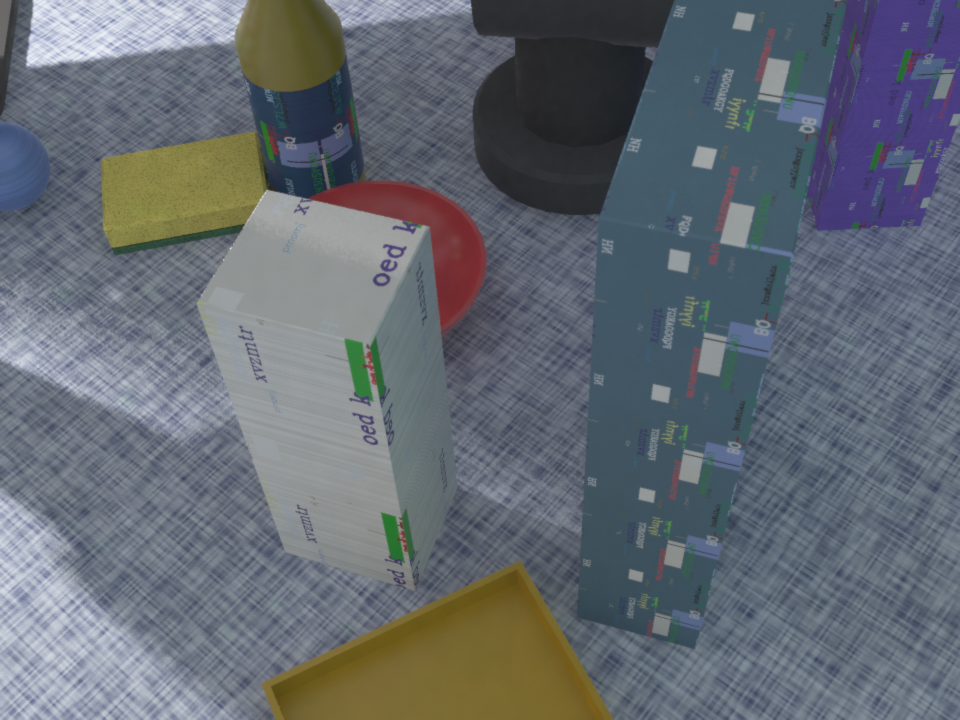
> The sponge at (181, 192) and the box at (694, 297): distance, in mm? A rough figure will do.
About 460 millimetres.
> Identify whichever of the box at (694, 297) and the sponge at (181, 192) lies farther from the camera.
The sponge.
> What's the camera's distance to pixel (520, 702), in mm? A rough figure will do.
About 573 millimetres.
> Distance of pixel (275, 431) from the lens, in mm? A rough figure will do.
About 527 millimetres.
